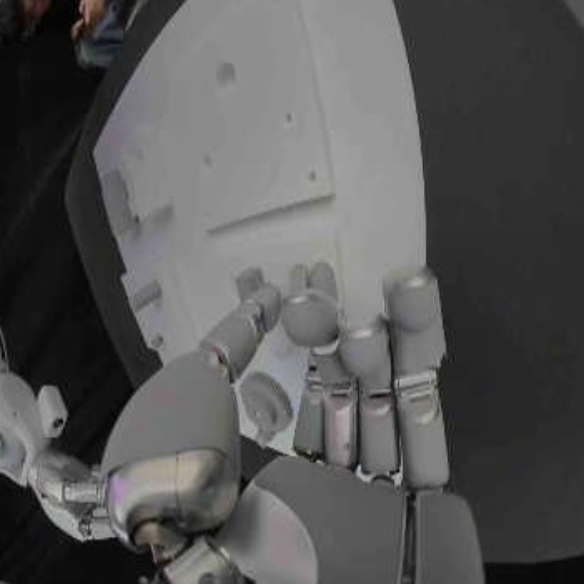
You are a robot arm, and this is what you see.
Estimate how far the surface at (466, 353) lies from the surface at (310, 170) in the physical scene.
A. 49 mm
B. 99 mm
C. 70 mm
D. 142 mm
D.
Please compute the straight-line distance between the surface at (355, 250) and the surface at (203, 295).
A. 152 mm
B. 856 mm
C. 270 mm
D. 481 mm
A.
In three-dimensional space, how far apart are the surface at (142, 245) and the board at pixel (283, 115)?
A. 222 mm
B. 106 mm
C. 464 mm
A.
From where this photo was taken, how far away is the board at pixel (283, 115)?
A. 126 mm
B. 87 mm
A.
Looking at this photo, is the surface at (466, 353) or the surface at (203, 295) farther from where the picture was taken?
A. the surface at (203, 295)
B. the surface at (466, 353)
A.
